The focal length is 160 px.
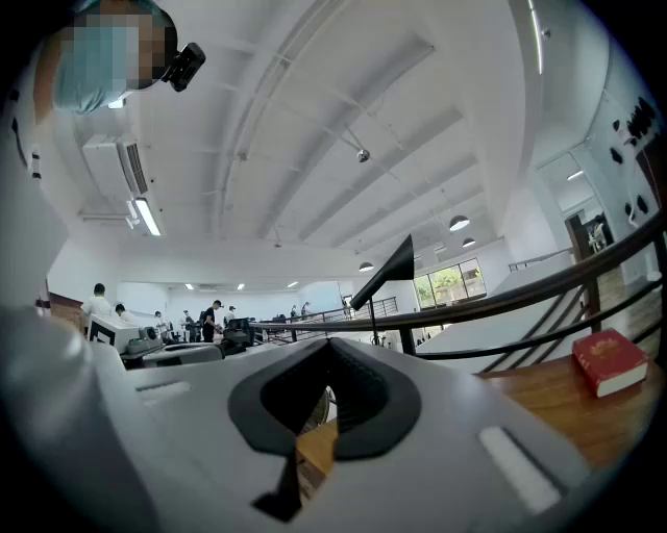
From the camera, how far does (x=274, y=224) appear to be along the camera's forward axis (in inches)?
156.81

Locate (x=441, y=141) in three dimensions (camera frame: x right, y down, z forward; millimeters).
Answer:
(2217, -2437, 2303)

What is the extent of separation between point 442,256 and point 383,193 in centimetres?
402.8

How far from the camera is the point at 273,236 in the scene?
4.753 metres

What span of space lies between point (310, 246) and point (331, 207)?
195.3 cm

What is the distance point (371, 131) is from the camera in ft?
7.134

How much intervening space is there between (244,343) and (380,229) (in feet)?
16.476

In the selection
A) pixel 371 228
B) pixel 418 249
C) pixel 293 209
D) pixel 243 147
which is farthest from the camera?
pixel 418 249

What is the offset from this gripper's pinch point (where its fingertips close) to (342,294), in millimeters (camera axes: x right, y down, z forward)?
(465, 1247, 6168)

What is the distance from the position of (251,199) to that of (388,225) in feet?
13.633

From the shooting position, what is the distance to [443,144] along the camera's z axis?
2.364 meters

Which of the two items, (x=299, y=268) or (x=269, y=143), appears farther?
(x=299, y=268)

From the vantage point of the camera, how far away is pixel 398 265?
48.5 cm

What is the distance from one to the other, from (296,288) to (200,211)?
4.272 metres

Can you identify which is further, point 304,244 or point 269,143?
point 304,244

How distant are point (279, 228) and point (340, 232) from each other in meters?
2.013

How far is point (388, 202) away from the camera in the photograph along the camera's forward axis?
13.816 ft

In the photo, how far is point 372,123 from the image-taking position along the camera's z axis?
2.021 meters

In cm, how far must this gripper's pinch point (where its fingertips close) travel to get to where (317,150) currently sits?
310.5

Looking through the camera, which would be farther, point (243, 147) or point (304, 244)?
point (304, 244)

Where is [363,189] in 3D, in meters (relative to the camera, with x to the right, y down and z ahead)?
(0.759, -1.705, 3.485)

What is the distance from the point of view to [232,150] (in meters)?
1.847

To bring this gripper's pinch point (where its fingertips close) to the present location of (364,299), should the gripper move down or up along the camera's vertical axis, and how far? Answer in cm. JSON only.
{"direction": "down", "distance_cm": 8.1}

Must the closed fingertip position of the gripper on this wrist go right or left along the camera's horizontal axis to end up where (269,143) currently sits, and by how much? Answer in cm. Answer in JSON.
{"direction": "left", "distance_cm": 97.3}

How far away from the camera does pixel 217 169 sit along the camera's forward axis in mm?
2106

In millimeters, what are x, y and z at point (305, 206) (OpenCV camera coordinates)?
(-644, -1423, 3879)

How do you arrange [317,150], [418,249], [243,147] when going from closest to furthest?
[243,147], [317,150], [418,249]
